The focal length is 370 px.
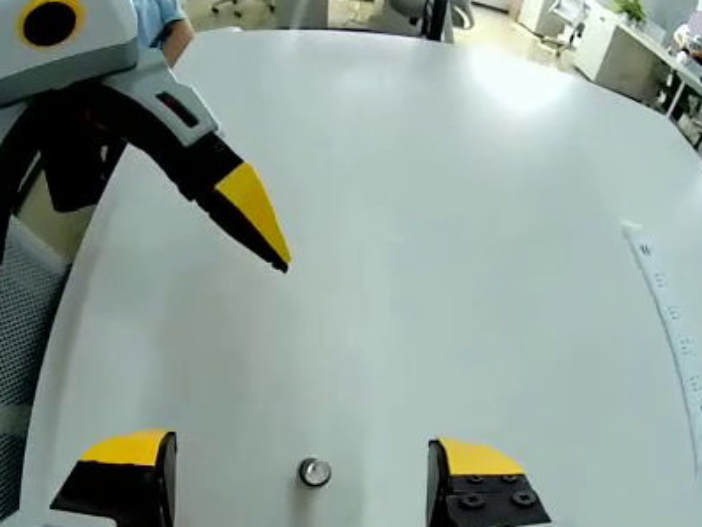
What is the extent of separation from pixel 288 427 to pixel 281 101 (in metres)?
0.351

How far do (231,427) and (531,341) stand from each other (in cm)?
22.2

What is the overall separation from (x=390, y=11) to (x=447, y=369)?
2579 millimetres

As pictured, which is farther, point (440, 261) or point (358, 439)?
point (440, 261)

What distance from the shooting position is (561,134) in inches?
18.18

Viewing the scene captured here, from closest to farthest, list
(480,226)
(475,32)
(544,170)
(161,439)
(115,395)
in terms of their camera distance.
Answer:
(161,439)
(115,395)
(480,226)
(544,170)
(475,32)

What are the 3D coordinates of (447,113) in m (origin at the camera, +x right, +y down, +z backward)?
(0.125, -0.184, -0.432)

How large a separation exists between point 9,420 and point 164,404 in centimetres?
14.2

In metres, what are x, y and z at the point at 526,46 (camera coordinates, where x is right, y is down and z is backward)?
(1.886, -2.166, -3.071)

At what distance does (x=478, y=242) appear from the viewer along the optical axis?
0.312 metres

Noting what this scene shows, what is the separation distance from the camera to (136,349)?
0.706ft

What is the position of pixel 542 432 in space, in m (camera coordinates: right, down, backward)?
(0.139, 0.116, -0.221)

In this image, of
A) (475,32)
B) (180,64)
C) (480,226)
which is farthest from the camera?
(475,32)

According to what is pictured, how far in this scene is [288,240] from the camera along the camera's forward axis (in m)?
0.286

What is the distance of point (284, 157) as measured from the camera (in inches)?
13.44

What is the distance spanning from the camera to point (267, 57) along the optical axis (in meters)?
0.476

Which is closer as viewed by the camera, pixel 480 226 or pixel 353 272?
pixel 353 272

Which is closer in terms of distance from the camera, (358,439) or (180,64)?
(358,439)

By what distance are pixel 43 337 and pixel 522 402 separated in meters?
0.367

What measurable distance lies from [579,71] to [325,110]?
4.030 meters

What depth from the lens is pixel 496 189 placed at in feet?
1.174

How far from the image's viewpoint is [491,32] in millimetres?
3100

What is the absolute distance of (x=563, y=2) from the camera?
2904 mm
